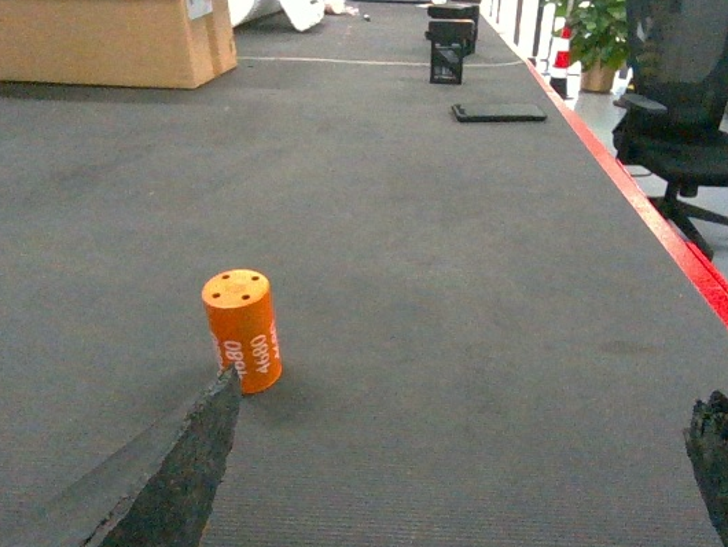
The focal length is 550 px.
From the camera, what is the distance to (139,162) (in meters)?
0.828

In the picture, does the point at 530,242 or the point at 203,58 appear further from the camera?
the point at 203,58

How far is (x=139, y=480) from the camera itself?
75mm

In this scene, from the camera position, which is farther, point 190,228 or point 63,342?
point 190,228

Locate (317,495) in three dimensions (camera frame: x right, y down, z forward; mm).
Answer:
(-28, 136, 340)

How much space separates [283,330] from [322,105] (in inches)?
28.67

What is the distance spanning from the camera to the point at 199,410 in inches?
3.50

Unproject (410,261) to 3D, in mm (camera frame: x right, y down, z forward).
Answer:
(48, -12, 574)

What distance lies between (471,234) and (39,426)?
1.459 feet

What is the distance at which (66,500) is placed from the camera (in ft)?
0.238

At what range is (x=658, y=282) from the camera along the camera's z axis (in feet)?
1.757

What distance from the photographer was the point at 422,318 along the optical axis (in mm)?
487

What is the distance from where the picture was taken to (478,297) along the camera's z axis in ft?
1.682

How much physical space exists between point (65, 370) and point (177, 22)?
35.38 inches

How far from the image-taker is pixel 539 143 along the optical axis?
902 mm

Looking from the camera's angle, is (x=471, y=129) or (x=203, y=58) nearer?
(x=471, y=129)

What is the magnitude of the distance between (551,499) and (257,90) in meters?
1.065

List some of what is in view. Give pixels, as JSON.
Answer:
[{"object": "black office chair", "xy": [687, 76]}]
